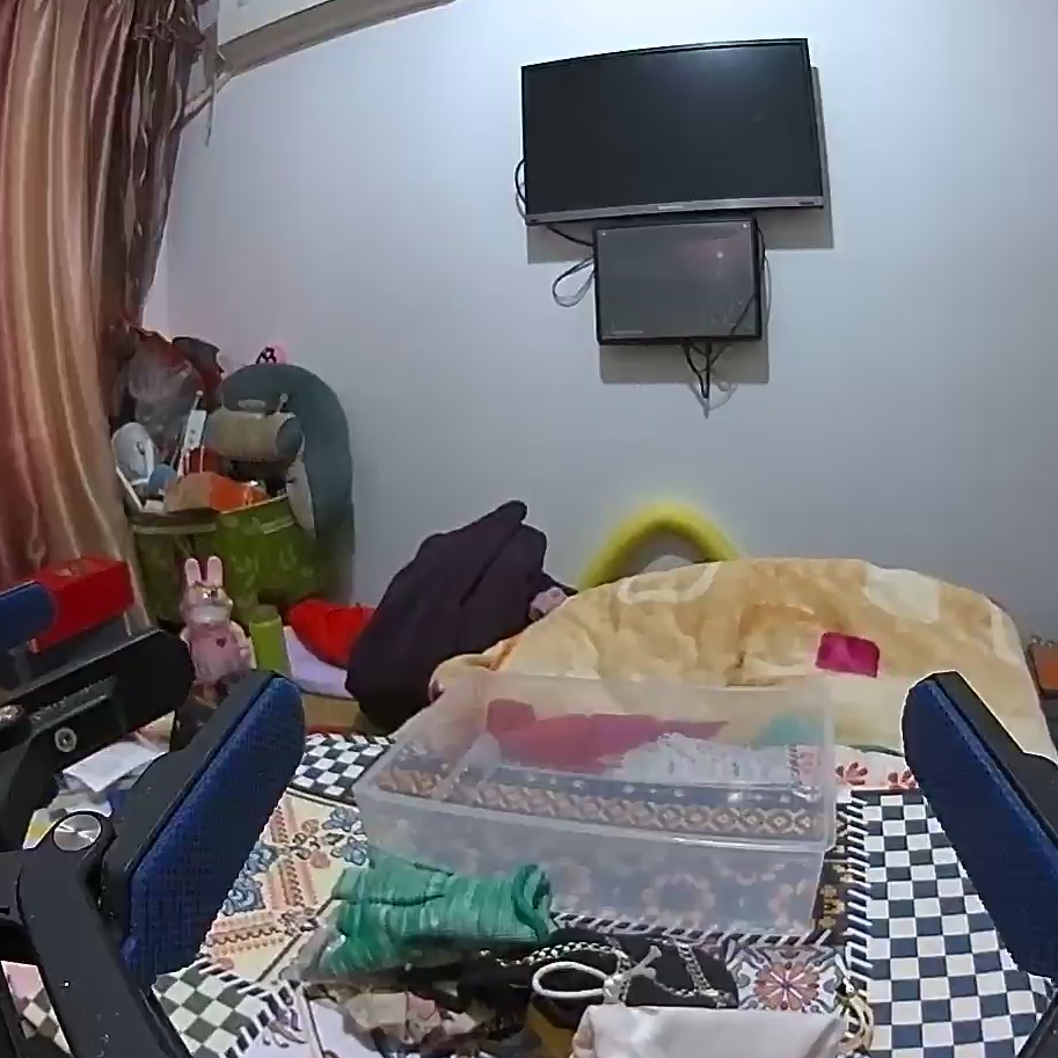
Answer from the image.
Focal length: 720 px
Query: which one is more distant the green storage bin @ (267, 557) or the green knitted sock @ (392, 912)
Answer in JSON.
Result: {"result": "green storage bin"}
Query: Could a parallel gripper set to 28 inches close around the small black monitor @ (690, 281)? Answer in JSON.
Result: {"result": true}
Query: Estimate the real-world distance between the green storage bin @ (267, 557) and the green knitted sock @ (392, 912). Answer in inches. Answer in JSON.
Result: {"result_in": 64.1}
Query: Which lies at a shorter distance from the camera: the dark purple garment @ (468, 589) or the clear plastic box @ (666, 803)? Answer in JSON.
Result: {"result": "clear plastic box"}
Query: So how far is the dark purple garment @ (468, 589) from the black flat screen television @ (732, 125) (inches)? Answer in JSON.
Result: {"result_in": 47.6}
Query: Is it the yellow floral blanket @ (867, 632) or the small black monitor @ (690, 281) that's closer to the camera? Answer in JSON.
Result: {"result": "yellow floral blanket"}
